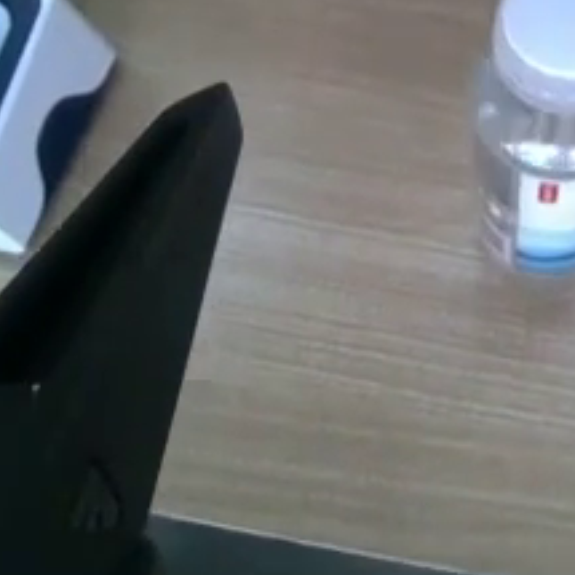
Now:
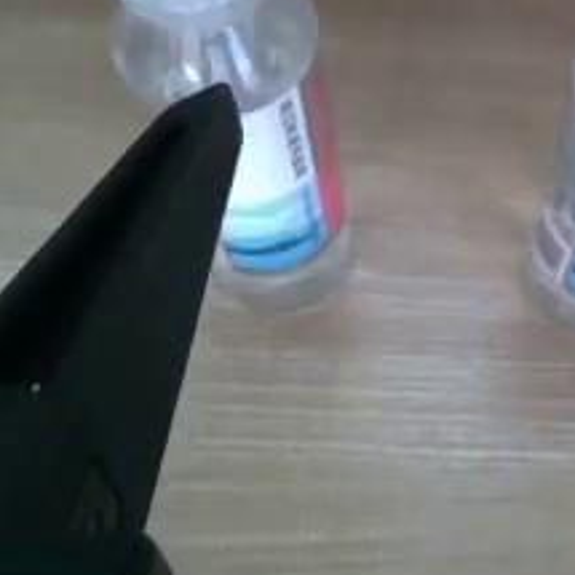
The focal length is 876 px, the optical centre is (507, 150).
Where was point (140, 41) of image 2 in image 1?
[506, 102]
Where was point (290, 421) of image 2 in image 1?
[542, 397]
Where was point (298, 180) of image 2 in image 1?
out of view
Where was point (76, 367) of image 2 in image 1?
on the gripper
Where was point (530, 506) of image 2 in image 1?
out of view
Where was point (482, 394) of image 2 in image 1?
out of view
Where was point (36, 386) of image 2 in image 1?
on the gripper
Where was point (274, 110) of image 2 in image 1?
out of view
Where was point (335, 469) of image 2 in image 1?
out of view
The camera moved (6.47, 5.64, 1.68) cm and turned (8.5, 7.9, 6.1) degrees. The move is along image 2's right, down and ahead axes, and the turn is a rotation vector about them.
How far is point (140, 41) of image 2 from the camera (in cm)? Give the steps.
Match in image 1: (506, 102)
Lens distortion: small
Corrected for the turn = (506, 102) rotated by (-8.5, -7.9, -6.1) degrees = (386, 239)
Shift in x = 386 − 140 = 246 px
Pixels from centre = 386 − 507 = -121 px
Depth = (focal length × move right − pixels from centre × move ahead) / shift = (876 × 6.47 − (-121) × 1.68) / 246 = (5667.72 − (-203.28)) / 246 = 5871 / 246 = 23.9 cm
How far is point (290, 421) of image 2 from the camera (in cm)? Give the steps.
Match in image 1: (542, 397)
Lens distortion: small
Corrected for the turn = (542, 397) rotated by (-8.5, -7.9, -6.1) degrees = (454, 546)
Shift in x = 454 − 290 = 164 px
Pixels from centre = 454 − 507 = -53 px
Depth = (focal length × move right − pixels from centre × move ahead) / shift = (876 × 6.47 − (-53) × 1.68) / 164 = (5667.72 − (-89.04)) / 164 = 5756.76 / 164 = 35.1 cm
